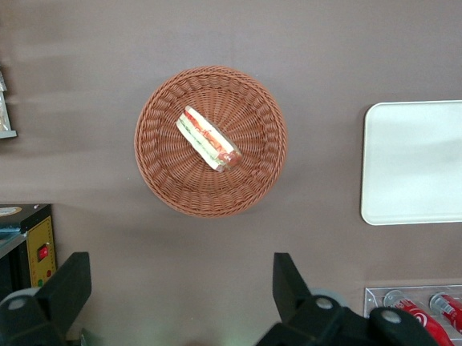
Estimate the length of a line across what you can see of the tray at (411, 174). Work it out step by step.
Real span ≈ 25.6 cm
Opposite edges: (411, 102), (411, 223)
Span in pixels = 223 - 102 = 121 px
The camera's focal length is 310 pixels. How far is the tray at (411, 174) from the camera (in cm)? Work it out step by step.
Depth = focal length × real span / span in pixels = 310 × 25.6 / 121 = 65.6 cm
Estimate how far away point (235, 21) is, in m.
0.598
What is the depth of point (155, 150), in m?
0.604
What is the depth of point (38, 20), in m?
0.589
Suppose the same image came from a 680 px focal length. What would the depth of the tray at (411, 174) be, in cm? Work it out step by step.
Depth = focal length × real span / span in pixels = 680 × 25.6 / 121 = 143.9 cm
